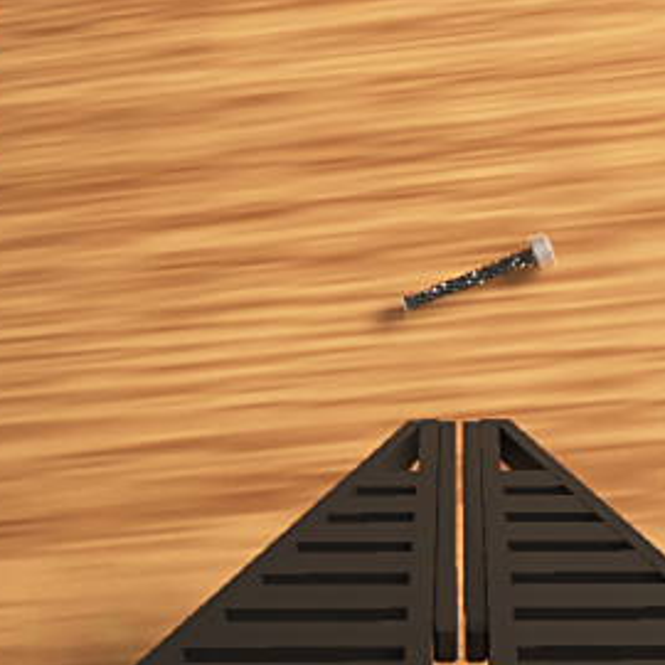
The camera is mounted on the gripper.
**checking depth order, the spot at pixel <245, 183> or the bolt located at <486, 272> nearer the camera?**
the bolt located at <486, 272>

**Can you measure the bolt located at <486, 272> to the spot at pixel <412, 410>?**
3.3 cm

**Find the distance between the spot at pixel <646, 284> and the spot at pixel <30, 149>.**
15.0 cm

